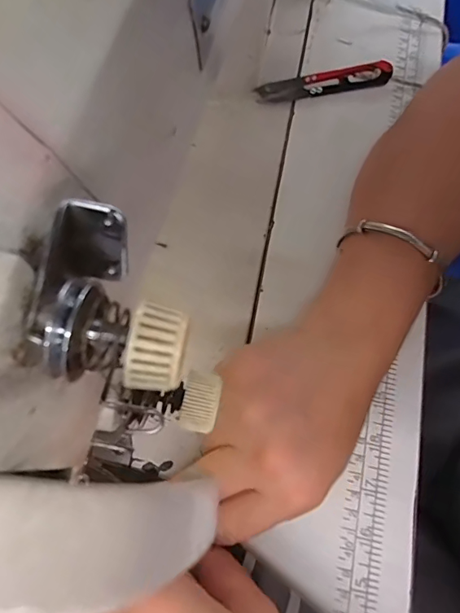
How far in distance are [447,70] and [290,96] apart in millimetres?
110

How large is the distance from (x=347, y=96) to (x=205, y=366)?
0.771ft

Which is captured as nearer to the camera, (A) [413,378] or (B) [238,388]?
(B) [238,388]

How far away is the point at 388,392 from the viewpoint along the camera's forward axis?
29.0 centimetres

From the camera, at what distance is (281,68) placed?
373 millimetres

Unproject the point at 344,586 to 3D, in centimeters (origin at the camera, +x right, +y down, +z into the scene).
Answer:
(6.3, 15.2, 26.1)

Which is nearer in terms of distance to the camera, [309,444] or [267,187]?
[309,444]

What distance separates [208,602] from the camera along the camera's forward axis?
18.9 cm

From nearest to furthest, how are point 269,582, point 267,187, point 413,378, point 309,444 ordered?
point 309,444 → point 269,582 → point 413,378 → point 267,187

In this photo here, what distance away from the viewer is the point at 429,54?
14.88 inches

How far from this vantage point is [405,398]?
0.292 metres

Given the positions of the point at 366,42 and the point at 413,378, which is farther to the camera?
the point at 366,42

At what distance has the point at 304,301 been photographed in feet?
1.009

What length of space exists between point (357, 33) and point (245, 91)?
0.114 metres

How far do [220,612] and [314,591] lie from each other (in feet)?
0.316

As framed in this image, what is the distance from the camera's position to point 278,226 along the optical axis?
320 mm

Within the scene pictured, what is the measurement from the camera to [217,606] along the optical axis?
0.619 feet

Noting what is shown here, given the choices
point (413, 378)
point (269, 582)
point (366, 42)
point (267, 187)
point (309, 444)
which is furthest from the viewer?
point (366, 42)

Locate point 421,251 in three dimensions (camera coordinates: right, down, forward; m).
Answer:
(0.105, -0.030, 0.254)

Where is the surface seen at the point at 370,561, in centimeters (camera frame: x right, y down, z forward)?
(7.8, 14.1, 26.5)

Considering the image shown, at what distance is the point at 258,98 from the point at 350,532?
30.0 centimetres

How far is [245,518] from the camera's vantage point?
0.712 ft

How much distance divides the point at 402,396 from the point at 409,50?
11.16 inches
